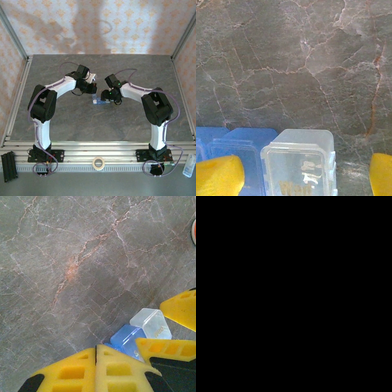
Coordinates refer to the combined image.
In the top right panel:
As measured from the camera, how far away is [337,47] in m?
0.089

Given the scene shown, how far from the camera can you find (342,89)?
0.093m

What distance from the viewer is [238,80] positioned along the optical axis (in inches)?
4.32

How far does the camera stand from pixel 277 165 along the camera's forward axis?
0.086 m

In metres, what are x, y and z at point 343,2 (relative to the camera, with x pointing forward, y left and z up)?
(0.084, -0.021, 0.041)

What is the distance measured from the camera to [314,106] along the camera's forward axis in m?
0.100

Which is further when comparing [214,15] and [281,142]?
[214,15]

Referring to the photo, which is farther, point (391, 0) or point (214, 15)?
point (214, 15)

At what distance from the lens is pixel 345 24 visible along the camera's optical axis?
86 mm

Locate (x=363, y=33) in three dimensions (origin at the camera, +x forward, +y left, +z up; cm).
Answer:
(8.5, -3.0, 2.8)

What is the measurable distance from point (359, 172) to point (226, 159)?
62mm

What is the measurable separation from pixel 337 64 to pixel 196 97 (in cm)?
8.3

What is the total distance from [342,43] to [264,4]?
0.136 feet

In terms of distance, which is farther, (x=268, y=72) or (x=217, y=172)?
(x=268, y=72)

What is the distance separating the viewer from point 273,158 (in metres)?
0.085

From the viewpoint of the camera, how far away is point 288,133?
0.097 metres

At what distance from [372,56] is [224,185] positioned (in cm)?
7.9
